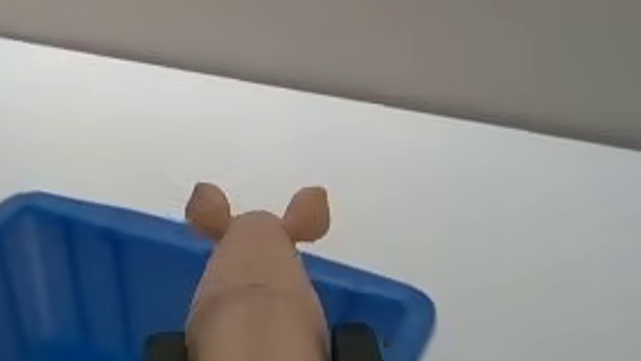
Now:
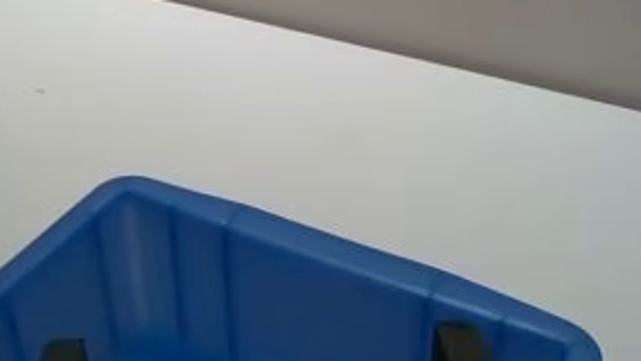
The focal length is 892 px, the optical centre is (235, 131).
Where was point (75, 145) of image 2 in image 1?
out of view
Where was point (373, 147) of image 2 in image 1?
[259, 169]
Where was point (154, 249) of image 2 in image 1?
[53, 257]
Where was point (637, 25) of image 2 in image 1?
[488, 49]
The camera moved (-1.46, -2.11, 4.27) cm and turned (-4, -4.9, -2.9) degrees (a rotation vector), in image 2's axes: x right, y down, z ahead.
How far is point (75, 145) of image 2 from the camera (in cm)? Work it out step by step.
Match in image 1: out of view, so can't triangulate
Estimated depth ≈ 48.7 cm
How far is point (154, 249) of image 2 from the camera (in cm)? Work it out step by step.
Match in image 1: (53, 257)
Lens distortion: small
Without the rotation = (53, 257) rotated by (4, 4.9, 2.9) degrees = (128, 185)
Disparity in y = 185 - 249 = -64 px
Pixels from centre = 185 - 131 = 54 px
Depth = (focal length · move down - pixels from centre · move ahead) / disparity = (892 · (-2.11) - 54 · 4.27) / (-64) = (-1882.12 - 230.58) / (-64) = -2112.7 / (-64) = 33.0 cm
